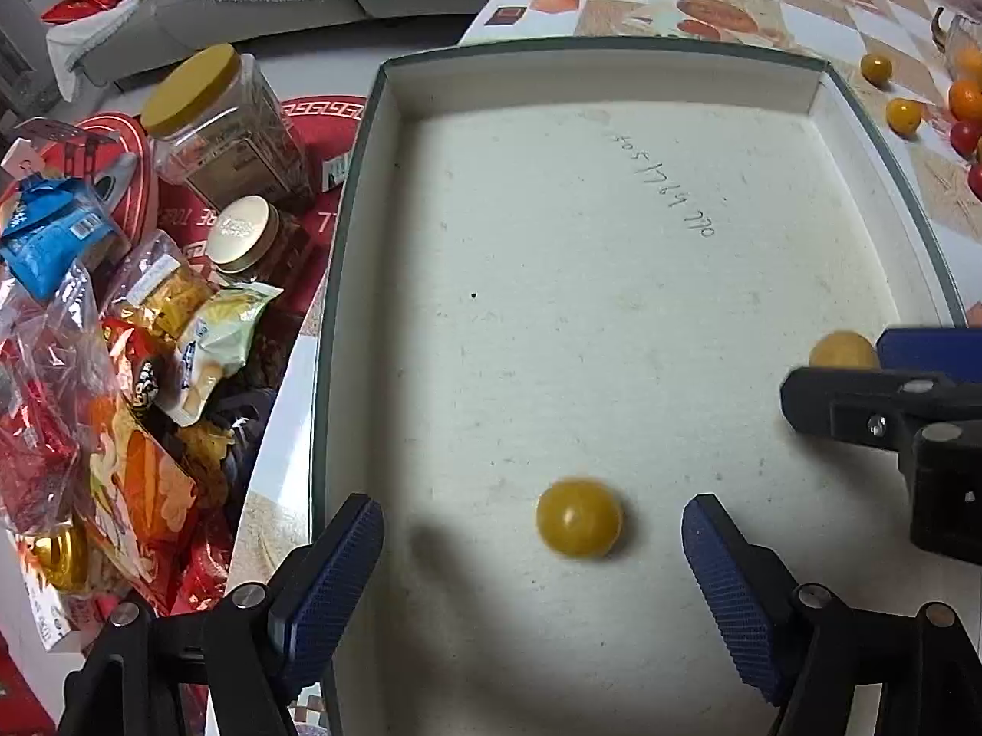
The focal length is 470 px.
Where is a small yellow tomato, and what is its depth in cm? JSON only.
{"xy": [580, 519], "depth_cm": 11.7}
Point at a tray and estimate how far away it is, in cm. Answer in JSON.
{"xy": [533, 315], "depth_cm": 15.5}
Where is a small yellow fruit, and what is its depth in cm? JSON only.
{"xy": [844, 349], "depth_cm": 12.3}
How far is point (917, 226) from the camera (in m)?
0.132
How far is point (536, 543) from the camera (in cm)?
13.2
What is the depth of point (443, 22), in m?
1.030
